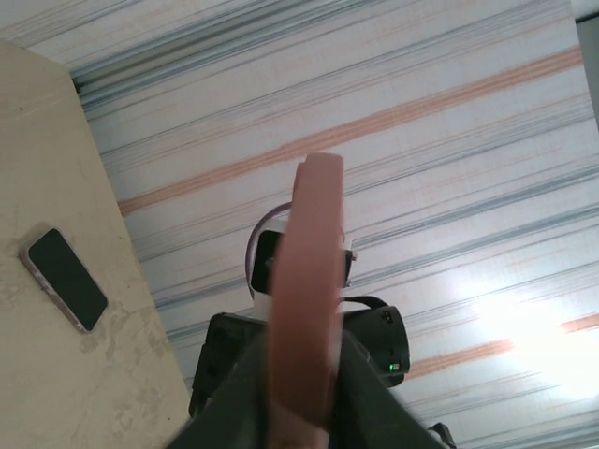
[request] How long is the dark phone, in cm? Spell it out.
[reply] Fifteen centimetres.
